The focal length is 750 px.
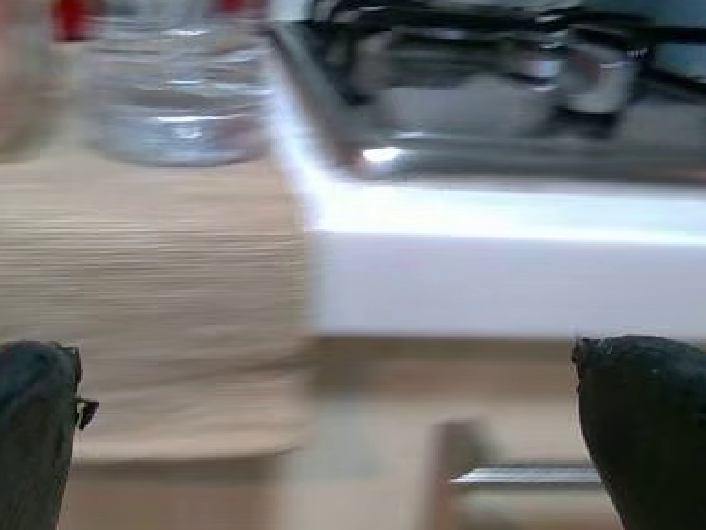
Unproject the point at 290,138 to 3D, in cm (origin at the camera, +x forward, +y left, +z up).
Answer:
(28.7, 2.4, 4.8)

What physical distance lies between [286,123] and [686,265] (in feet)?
0.51

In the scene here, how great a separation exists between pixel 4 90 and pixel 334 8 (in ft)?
1.13

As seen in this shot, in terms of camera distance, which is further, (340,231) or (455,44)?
(455,44)

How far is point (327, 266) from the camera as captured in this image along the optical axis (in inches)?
8.34

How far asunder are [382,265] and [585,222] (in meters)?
0.07

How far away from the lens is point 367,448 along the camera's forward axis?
0.26m

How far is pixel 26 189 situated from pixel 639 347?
17.8 cm

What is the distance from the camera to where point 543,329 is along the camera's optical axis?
230 millimetres

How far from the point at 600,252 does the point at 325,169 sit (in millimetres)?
92

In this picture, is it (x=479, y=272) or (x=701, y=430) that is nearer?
(x=701, y=430)

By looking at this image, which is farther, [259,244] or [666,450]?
[259,244]

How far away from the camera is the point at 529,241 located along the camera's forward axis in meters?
0.22

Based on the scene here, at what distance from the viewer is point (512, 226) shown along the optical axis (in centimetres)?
22.4

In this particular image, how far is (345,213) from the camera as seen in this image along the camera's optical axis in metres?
0.22

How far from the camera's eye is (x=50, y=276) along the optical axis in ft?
0.61

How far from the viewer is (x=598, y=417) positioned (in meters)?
0.10

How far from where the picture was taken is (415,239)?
216 mm

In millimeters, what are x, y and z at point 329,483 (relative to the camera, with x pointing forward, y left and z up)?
(263, 9, -78)

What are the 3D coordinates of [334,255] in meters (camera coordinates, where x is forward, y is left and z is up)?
(0.212, 0.005, 0.003)

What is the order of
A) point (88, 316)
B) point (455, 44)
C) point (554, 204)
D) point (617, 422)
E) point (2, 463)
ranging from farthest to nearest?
point (455, 44), point (554, 204), point (88, 316), point (617, 422), point (2, 463)

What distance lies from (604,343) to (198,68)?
0.545 feet

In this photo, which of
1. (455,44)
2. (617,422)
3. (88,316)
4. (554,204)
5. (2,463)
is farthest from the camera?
(455,44)
